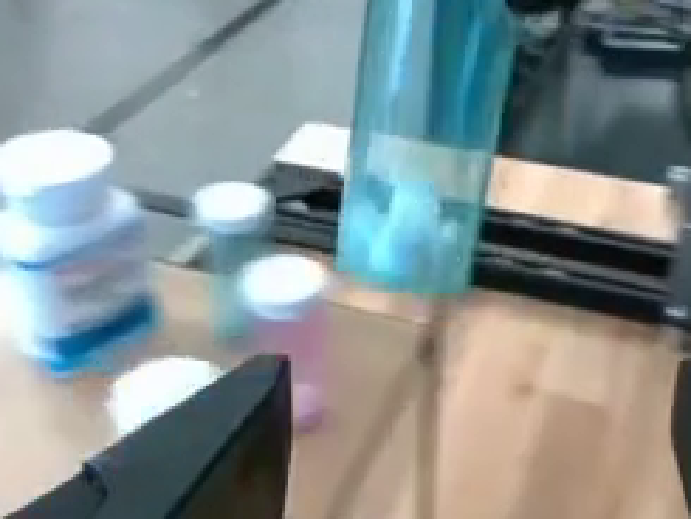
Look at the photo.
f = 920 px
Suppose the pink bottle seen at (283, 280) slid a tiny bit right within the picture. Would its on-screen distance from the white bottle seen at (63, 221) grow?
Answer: yes
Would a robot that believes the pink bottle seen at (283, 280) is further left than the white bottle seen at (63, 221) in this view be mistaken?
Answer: yes
